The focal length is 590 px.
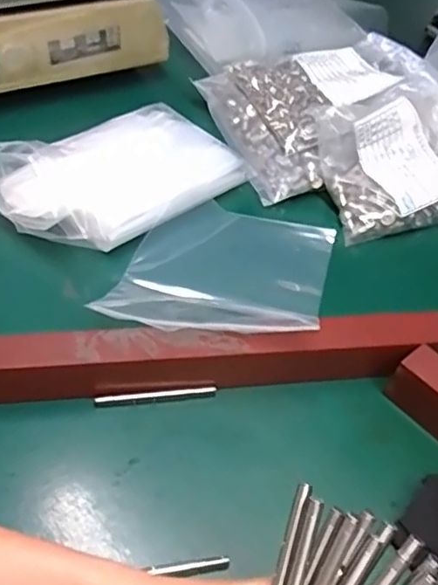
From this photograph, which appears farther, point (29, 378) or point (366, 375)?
point (366, 375)

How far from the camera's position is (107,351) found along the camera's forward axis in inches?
14.34

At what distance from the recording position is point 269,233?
509 millimetres

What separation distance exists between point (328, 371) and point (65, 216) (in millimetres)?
226

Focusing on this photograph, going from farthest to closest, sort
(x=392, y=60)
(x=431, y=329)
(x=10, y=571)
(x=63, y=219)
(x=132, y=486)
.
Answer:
(x=392, y=60)
(x=63, y=219)
(x=431, y=329)
(x=132, y=486)
(x=10, y=571)

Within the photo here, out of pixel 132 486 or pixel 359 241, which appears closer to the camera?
pixel 132 486

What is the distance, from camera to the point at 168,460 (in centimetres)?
35.8

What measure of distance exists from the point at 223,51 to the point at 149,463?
20.67 inches

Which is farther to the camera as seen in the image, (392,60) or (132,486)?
(392,60)

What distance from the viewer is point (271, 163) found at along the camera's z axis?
549 mm

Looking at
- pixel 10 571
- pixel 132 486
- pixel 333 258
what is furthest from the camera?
pixel 333 258

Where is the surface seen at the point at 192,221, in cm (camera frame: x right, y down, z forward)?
(-2.3, -5.9, 50.4)

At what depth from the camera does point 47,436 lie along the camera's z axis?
359 mm

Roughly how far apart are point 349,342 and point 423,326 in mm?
55

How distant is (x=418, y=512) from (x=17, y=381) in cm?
24.9

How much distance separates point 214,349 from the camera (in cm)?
37.2

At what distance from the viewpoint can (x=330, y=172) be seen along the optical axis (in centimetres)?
53.5

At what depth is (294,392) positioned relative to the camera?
40.3 centimetres

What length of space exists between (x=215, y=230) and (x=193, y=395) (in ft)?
0.548

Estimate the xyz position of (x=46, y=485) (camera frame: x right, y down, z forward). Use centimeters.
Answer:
(-10.1, 11.3, 33.8)

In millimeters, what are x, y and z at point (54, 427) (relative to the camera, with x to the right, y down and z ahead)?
(-103, 85, 364)

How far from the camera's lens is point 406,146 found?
54.1 centimetres

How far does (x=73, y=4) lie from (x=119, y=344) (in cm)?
36.5
